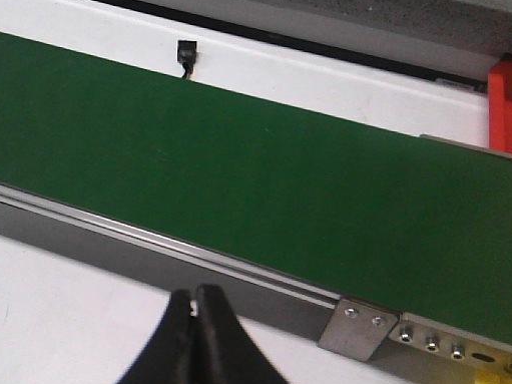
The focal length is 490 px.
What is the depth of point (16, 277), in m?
0.37
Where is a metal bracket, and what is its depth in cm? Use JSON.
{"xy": [358, 326], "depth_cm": 29.7}
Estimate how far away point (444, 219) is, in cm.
32.1
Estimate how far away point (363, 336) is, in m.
0.30
